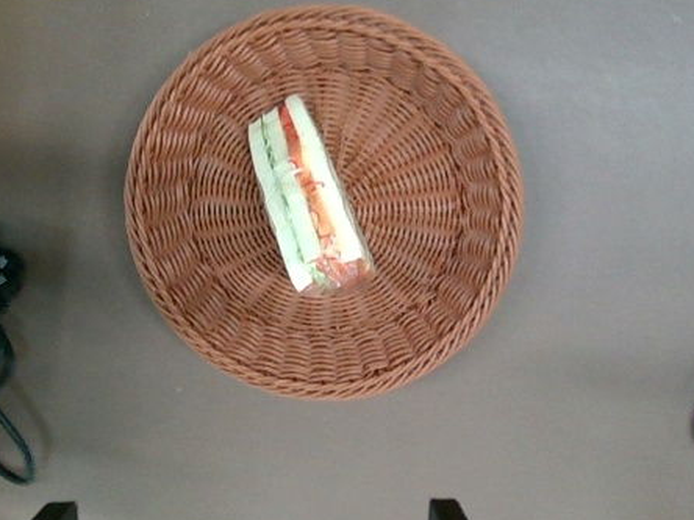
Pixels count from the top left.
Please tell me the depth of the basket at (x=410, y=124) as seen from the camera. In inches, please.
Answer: Its depth is about 18.4 in.
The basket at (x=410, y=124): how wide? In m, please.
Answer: My estimate is 0.290 m.
